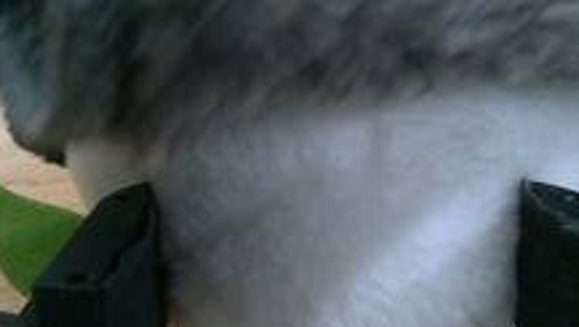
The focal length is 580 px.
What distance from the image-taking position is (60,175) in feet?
0.61

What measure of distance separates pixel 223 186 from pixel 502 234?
4.5cm

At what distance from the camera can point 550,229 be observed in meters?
0.08

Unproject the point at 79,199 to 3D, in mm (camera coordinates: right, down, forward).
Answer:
(-67, 12, 182)

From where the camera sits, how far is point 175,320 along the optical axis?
0.10 m

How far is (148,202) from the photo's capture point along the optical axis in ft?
0.31

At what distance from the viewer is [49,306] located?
6.8cm

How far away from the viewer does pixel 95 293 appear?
0.07 meters

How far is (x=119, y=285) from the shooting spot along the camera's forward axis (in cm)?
7.3

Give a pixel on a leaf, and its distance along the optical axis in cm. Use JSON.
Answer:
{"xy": [22, 229], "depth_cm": 15.5}

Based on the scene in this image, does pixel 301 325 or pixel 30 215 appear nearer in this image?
pixel 301 325

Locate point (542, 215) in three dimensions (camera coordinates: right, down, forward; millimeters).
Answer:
(37, 8, 86)

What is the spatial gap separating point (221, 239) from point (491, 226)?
43 mm

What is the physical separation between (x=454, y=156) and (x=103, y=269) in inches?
2.16

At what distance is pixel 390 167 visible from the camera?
0.09m

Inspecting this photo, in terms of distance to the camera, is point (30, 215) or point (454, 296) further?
point (30, 215)
